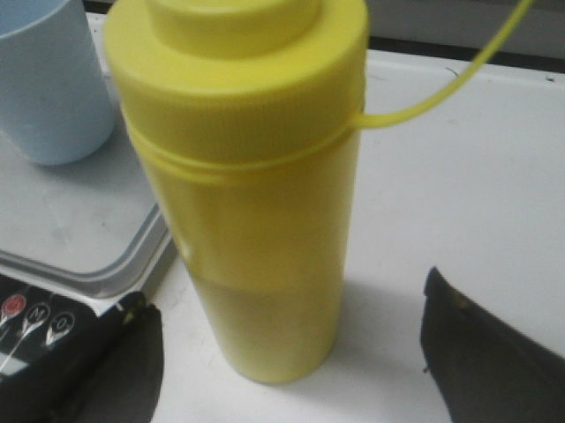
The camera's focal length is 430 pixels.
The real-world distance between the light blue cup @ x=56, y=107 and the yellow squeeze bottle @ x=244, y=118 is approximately 0.167m.
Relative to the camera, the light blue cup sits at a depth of 0.215m.
